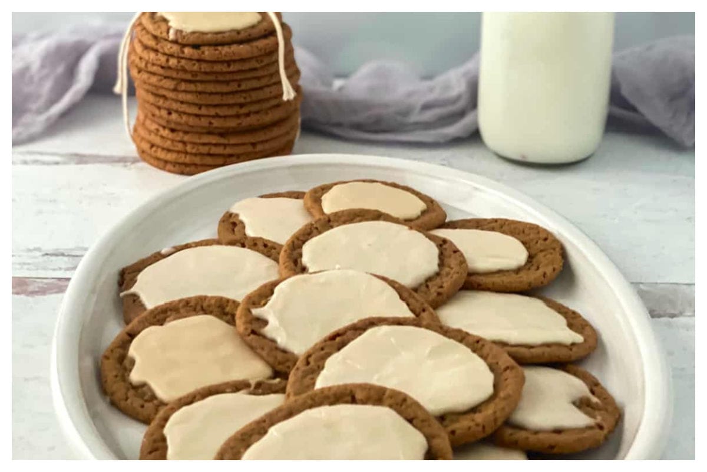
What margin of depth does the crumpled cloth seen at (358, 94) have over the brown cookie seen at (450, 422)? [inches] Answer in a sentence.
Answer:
The distance from the camera to the crumpled cloth seen at (358, 94) exceeds that to the brown cookie seen at (450, 422) by 10.2 in.
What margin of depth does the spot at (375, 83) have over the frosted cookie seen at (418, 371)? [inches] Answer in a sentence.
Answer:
The distance from the camera to the spot at (375, 83) exceeds that to the frosted cookie seen at (418, 371) by 10.0 in.
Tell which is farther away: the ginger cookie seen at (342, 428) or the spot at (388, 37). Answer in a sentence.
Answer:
Out of the ginger cookie seen at (342, 428) and the spot at (388, 37), the one further from the camera is the spot at (388, 37).
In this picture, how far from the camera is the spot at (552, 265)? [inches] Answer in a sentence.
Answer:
The z-distance from the camera to the spot at (552, 265) is 20.4 in.
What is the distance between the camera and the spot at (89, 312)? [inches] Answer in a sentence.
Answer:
Along the camera's viewing axis, the spot at (89, 312) is 19.3 in out.
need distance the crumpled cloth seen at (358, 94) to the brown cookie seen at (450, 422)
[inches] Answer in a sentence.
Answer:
The 3D distance between the crumpled cloth seen at (358, 94) and the brown cookie seen at (450, 422) comes to 11.5 in.
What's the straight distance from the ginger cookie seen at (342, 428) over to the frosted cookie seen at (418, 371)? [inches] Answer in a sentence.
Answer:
The frosted cookie seen at (418, 371) lies at a distance from the ginger cookie seen at (342, 428) of about 1.5 in.
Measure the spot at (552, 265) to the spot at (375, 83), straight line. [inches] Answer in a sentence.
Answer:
The real-world distance between the spot at (552, 265) and the spot at (375, 83) is approximately 8.3 in.
